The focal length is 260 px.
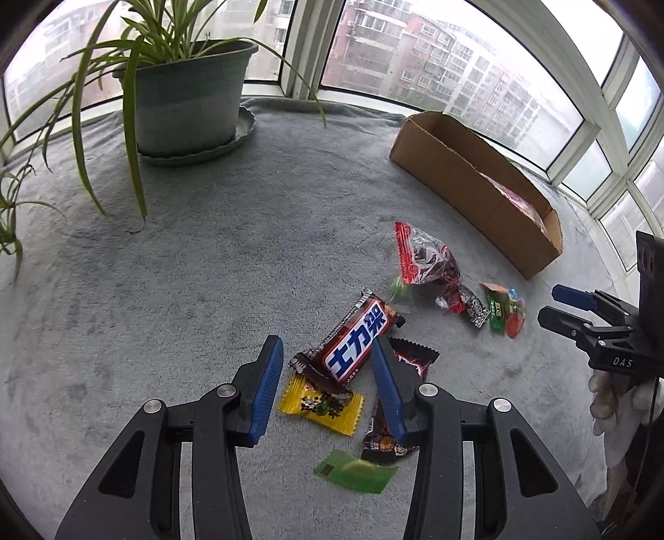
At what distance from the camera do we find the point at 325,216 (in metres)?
0.219

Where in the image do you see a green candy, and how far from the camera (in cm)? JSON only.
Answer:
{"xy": [355, 472], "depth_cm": 11.4}

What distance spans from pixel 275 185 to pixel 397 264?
13.3cm

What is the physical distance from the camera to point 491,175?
0.346m

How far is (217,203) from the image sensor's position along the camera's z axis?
20.0 cm

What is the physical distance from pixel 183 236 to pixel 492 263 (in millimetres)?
313

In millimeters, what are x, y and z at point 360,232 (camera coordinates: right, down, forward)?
(28, -38, 219)

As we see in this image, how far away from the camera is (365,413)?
14.3 cm

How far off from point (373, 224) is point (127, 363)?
228mm

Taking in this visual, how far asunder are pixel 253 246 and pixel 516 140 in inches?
29.63

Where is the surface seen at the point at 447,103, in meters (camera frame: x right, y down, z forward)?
(0.256, -0.367, 0.407)

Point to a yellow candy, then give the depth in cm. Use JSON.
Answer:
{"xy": [320, 401], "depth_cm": 13.2}

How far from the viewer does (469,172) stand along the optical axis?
0.236m

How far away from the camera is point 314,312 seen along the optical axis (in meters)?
0.171

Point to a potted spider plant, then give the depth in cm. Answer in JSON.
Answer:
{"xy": [187, 96], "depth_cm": 15.3}

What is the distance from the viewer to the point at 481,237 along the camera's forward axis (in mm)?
270

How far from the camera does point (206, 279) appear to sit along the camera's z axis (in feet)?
0.537

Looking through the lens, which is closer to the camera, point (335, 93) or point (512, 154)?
point (335, 93)

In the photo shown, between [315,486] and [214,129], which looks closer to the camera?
[315,486]

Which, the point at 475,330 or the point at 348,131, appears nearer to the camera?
the point at 475,330

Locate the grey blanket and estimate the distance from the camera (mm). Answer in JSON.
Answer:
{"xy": [208, 270], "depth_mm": 167}
